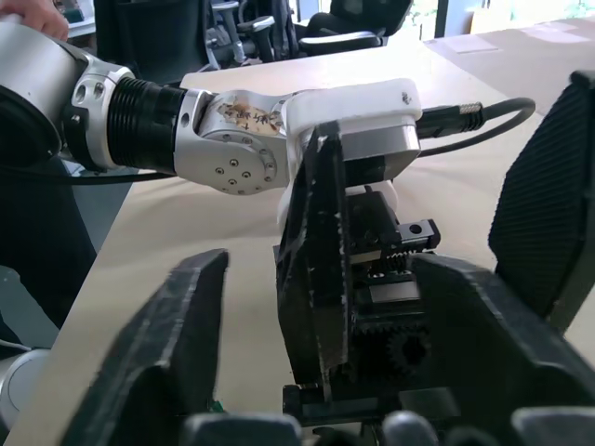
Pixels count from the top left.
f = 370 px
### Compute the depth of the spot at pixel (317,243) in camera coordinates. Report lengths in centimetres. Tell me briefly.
That's 7.5 cm.

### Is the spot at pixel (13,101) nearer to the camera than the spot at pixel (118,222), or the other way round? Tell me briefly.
The spot at pixel (13,101) is in front.

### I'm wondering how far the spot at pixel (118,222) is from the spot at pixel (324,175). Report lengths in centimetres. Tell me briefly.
~25.9 cm

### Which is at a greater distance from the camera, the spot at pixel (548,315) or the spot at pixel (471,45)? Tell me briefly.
The spot at pixel (471,45) is farther.

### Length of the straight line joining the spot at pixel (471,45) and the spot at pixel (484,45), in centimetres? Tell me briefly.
It's about 1.9 cm.

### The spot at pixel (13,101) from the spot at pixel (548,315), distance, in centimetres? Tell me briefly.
About 23.9 cm, straight-line.

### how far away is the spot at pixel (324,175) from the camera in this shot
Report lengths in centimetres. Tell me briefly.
I'd say 7.3 cm.

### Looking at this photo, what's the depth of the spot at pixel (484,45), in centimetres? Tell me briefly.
The spot at pixel (484,45) sits about 56.0 cm away.

